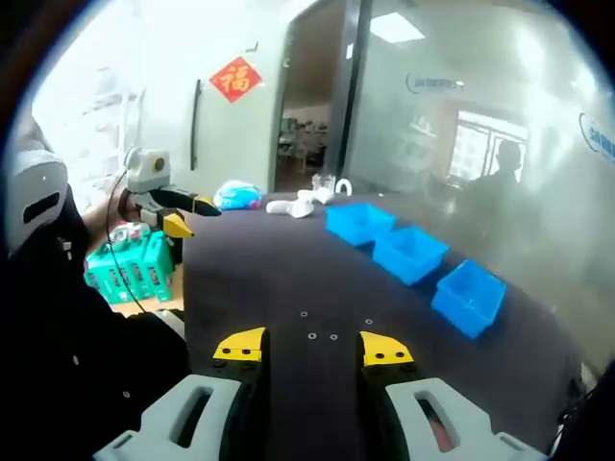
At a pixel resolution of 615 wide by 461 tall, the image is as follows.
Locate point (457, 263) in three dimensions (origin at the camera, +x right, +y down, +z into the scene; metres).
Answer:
(0.380, 0.072, 0.457)

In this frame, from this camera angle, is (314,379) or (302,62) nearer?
(314,379)

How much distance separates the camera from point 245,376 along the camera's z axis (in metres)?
0.058

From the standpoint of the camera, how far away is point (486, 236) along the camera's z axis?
1.486ft

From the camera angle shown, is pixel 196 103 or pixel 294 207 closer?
pixel 294 207

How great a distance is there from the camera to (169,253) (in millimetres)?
1235

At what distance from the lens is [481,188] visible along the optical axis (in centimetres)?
44.2

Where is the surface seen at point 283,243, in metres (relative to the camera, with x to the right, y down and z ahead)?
(-0.074, 0.014, 0.441)

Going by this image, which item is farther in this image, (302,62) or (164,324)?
(302,62)

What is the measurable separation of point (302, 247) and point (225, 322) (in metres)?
0.239

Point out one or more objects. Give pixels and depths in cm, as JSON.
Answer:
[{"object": "bench", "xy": [269, 279], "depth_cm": 33.2}]

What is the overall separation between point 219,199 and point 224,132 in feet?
4.005

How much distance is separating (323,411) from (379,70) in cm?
104.0

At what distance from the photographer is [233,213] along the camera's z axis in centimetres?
54.9

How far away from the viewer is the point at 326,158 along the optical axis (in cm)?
97.6

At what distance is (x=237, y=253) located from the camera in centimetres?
38.3

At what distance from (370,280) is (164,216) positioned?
1.120ft

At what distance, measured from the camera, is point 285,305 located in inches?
11.12
